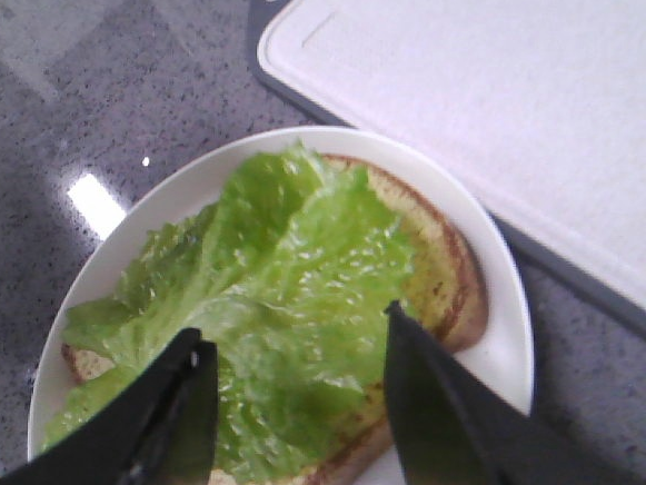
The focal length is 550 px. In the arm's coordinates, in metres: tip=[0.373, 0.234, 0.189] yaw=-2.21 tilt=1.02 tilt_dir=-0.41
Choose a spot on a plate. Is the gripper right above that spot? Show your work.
Plate: pixel (502, 359)
Where the gripper would land: (360, 420)
Gap right in the picture ≈ 0.040 m
Gap up in the picture ≈ 0.017 m
Picture right, in the arm's axes = (cos(yaw), sin(yaw)) = (cos(-2.21), sin(-2.21)) = (-0.597, -0.803)
Picture up, in the arm's axes = (-sin(yaw), cos(yaw)) = (0.803, -0.597)
Move = gap right × picture right + gap up × picture up = 0.040 × (-0.597, -0.803) + 0.017 × (0.803, -0.597) = (-0.010, -0.042) m
New position = tip + move = (0.373, 0.234) + (-0.010, -0.042) = (0.363, 0.192) m
Length of the move = √((-0.010)² + (-0.042)²) = 0.043 m
Lined up (within 0.02 m)? 0.043 ≥ 0.02, so no
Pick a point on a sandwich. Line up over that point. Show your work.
Sandwich: pixel (286, 270)
Where the gripper would land: (360, 420)
Gap right in the picture ≈ -0.019 m
Gap up in the picture ≈ 0.048 m
Picture right, in the arm's axes = (cos(yaw), sin(yaw)) = (cos(-2.21), sin(-2.21)) = (-0.597, -0.803)
Picture up, in the arm's axes = (-sin(yaw), cos(yaw)) = (0.803, -0.597)
Move = gap right × picture right + gap up × picture up = -0.019 × (-0.597, -0.803) + 0.048 × (0.803, -0.597) = (0.050, -0.013) m
New position = tip + move = (0.373, 0.234) + (0.050, -0.013) = (0.423, 0.221) m
Length of the move = √(0.050² + (-0.013)²) = 0.052 m
Lined up before the move (within 0.02 m)? 0.052 ≥ 0.02, so no
